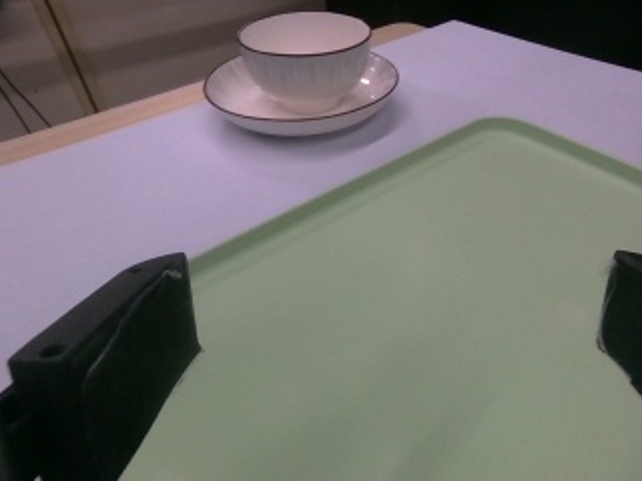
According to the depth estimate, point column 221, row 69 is 17.4 inches from the camera.
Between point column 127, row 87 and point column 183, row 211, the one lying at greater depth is point column 127, row 87.
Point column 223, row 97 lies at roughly 16.7 inches from the camera.
